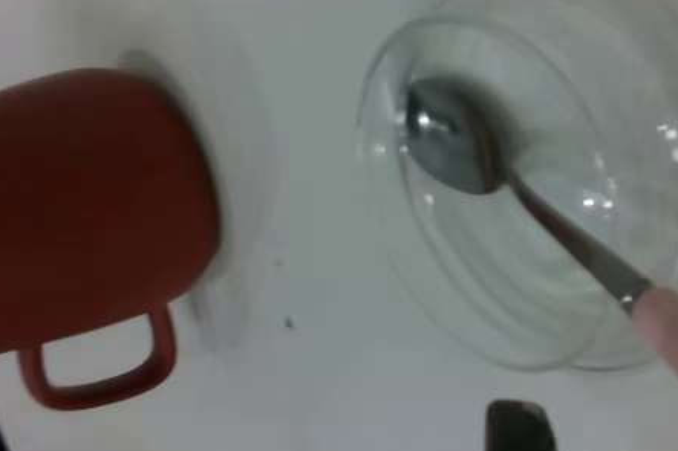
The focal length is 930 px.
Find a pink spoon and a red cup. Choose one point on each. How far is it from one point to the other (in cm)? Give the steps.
Pink spoon: at (571, 236), depth ≈ 19.1 cm
Red cup: at (68, 207), depth ≈ 29.7 cm
Difference across the image ≈ 13.8 cm
Depth difference = 29.7 − 19.1 = 10.6 cm
Straight-line distance = √(difference across the image² + depth difference²) = √(13.8² + 10.6²) = 17.4 cm
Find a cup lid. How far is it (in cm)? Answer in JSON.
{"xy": [663, 144], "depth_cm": 17.3}
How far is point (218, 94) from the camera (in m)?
0.307
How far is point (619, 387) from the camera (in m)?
0.205
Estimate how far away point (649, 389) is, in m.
0.197
